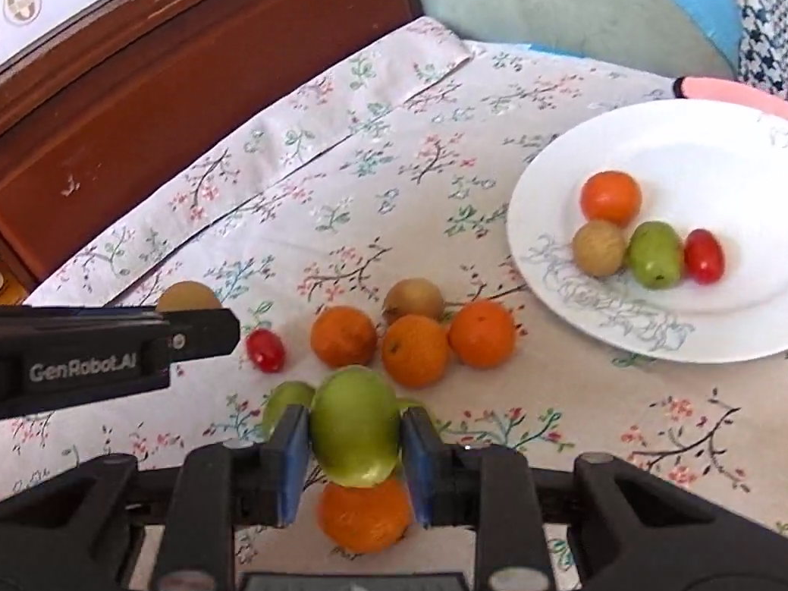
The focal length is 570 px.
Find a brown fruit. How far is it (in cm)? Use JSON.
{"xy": [415, 298], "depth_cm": 26.9}
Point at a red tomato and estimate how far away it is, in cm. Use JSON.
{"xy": [265, 347], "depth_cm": 29.2}
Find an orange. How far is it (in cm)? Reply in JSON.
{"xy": [364, 514], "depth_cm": 19.6}
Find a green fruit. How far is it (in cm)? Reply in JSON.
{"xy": [356, 425], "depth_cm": 13.5}
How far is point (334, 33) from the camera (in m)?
0.489
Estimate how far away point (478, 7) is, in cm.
50.1
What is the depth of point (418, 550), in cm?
20.3
